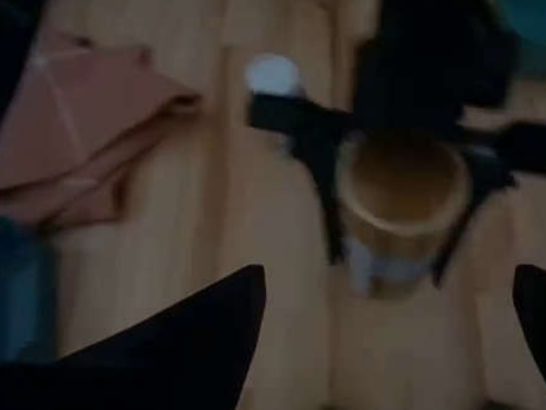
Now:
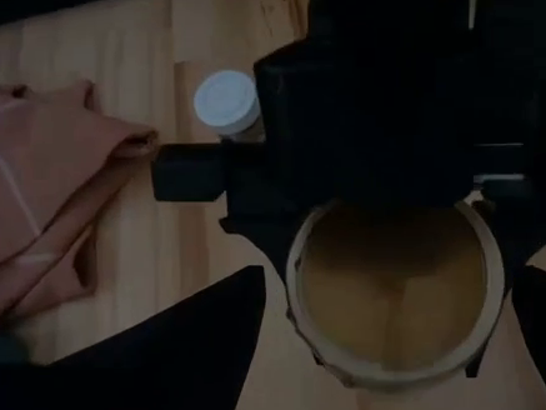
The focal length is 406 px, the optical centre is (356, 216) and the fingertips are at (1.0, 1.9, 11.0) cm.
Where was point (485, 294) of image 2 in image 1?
[452, 189]
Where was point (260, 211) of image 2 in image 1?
[317, 143]
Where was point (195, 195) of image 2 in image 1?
[282, 126]
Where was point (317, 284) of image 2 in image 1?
[358, 179]
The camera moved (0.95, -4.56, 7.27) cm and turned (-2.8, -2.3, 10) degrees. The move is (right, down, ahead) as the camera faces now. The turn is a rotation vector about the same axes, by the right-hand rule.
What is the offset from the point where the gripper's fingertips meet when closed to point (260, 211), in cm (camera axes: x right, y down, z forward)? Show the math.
Same point in image 1: (317, 143)
Lens distortion: small
Corrected for the turn = (317, 143) rotated by (2.8, 2.3, -10) degrees = (319, 129)
Shift in y = 129 - 211 = -82 px
Pixels from centre = 129 - 216 = -87 px
Depth = (focal length · move down - pixels from centre · move ahead) / shift = (406 · (-4.56) - (-87) · 7.27) / (-82) = (-1851.36 - (-632.49)) / (-82) = -1218.87 / (-82) = 14.9 cm
Right of the camera = (x - centre x) · depth / focal length = (260 - 356) · 14.9 / 406 = -3.5 cm
Down from the camera = (y - centre y) · depth / focal length = (211 - 216) · 14.9 / 406 = -0.2 cm
From the fingertips = (right, down, depth) - fingertips = (-3.5, -0.2, 14.9) - (1.0, 1.9, 11.0) = (-4.5, -2.1, 3.9) cm
Would the fingertips close on that exact spot? no
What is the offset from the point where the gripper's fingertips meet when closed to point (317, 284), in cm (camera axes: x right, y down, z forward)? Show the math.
Same point in image 1: (358, 179)
Lens distortion: small
Corrected for the turn = (358, 179) rotated by (2.8, 2.3, -10) degrees = (366, 158)
Shift in y = 158 - 284 = -126 px
Pixels from centre = 158 - 216 = -58 px
Depth = (focal length · move down - pixels from centre · move ahead) / shift = (406 · (-4.56) - (-58) · 7.27) / (-126) = (-1851.36 - (-421.66)) / (-126) = -1429.7 / (-126) = 11.3 cm
Right of the camera = (x - centre x) · depth / focal length = (317 - 356) · 11.3 / 406 = -1.1 cm
Down from the camera = (y - centre y) · depth / focal length = (284 - 216) · 11.3 / 406 = 1.9 cm
From the fingertips = (right, down, depth) - fingertips = (-1.1, 1.9, 11.3) - (1.0, 1.9, 11.0) = (-2.1, 0.0, 0.3) cm
Would the fingertips close on that exact spot? maybe
